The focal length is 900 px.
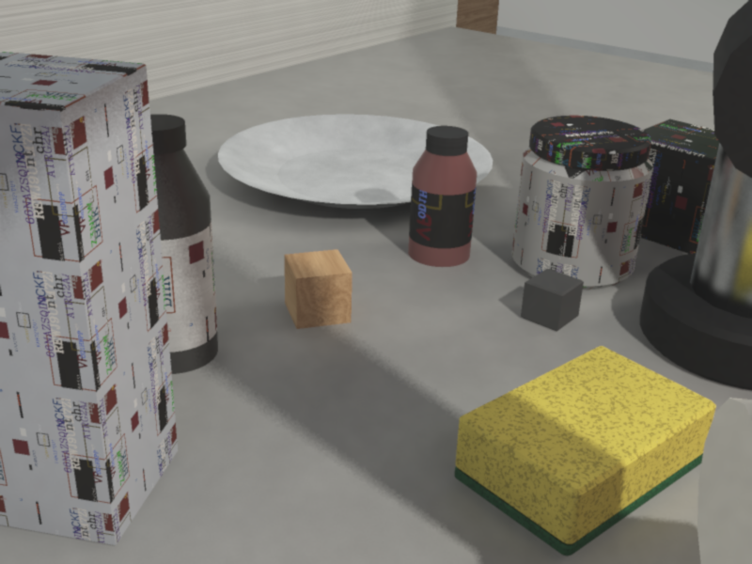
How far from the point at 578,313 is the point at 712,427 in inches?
11.42

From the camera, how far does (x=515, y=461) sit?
41.0cm

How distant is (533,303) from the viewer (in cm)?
58.8

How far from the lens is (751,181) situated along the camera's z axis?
508mm

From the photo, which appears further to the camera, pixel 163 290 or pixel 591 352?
pixel 591 352

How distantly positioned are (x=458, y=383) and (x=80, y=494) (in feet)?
0.736

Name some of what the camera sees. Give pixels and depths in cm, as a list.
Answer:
- box (80, 298): 34.4 cm
- sponge (582, 446): 41.5 cm

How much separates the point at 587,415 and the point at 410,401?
109 millimetres

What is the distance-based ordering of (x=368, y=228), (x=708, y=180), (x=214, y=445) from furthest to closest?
(x=368, y=228) → (x=708, y=180) → (x=214, y=445)

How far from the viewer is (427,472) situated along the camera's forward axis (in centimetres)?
45.3

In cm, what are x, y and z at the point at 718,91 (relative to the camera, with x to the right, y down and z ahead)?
(18.0, -10.0, 47.4)

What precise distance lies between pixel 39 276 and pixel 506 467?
220mm

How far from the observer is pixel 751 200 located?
511mm

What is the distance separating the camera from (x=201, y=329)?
523 mm

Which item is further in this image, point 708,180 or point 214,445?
point 708,180

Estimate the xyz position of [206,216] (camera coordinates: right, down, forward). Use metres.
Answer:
(-0.094, -0.036, 0.501)

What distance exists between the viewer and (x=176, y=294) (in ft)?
1.652

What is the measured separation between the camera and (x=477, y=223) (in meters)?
0.742
